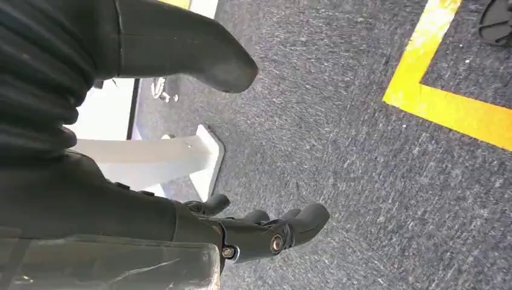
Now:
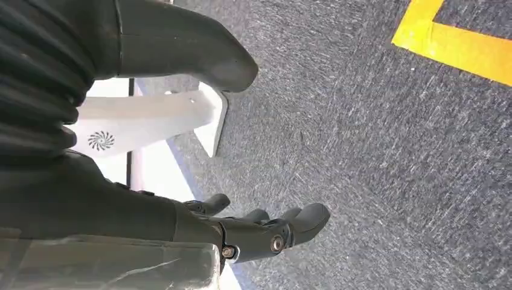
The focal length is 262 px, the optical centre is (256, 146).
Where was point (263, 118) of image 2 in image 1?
[259, 166]
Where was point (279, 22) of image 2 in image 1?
[277, 76]
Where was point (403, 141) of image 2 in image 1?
[399, 196]
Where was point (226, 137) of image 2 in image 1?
[221, 183]
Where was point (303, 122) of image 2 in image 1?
[299, 172]
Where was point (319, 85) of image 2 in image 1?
[314, 136]
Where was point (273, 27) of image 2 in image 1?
[271, 80]
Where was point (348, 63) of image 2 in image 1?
[342, 117]
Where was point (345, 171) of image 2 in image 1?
[342, 224]
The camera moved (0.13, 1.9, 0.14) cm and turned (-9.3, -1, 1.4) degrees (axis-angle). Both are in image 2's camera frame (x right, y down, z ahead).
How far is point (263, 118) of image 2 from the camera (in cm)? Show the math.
In image 1: (259, 166)
Lens distortion: small
Without the rotation = (259, 166) rotated by (9.3, 1, -1.4) degrees = (264, 123)
Disparity in y = 123 − 118 = 5 px, too small to triangulate
Depth ≈ 95.2 cm
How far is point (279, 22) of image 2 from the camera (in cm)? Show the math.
In image 1: (277, 76)
Lens distortion: small
Without the rotation = (277, 76) rotated by (9.3, 1, -1.4) degrees = (281, 27)
Disparity in y = 27 − 22 = 5 px, too small to triangulate
Depth ≈ 83.6 cm
